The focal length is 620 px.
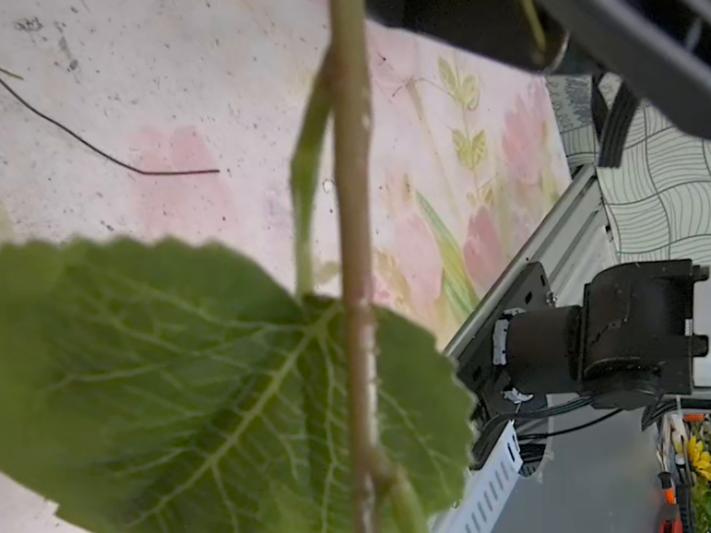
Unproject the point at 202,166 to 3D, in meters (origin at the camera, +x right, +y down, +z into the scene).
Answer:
(-0.073, -0.042, 0.312)

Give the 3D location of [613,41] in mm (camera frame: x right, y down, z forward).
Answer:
(34, -27, 86)

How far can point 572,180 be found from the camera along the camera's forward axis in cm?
67.7

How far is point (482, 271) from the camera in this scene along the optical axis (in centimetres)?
50.2

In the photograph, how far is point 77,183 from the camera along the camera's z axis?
26.4cm

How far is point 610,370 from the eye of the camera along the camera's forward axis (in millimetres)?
400

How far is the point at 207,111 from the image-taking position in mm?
320

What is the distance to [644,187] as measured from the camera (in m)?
0.700

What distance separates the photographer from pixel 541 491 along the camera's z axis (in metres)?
0.519

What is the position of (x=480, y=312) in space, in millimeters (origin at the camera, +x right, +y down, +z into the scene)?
(100, 36, 489)

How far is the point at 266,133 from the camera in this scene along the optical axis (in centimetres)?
34.7

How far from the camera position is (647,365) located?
0.382 metres
